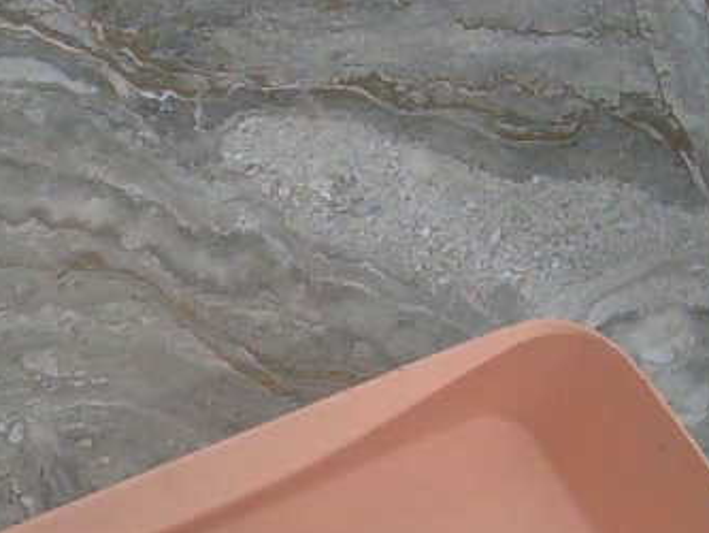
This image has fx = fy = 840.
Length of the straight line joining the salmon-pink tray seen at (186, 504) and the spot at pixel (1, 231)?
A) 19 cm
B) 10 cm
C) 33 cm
B

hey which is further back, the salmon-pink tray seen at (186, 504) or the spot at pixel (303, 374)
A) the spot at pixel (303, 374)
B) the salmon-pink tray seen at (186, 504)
A

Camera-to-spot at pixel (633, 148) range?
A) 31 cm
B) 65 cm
A

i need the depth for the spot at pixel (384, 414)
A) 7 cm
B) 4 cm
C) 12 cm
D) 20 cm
D

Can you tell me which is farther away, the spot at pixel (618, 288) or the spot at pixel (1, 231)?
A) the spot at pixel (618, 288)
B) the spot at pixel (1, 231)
A

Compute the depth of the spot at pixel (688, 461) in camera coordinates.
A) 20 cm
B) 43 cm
A

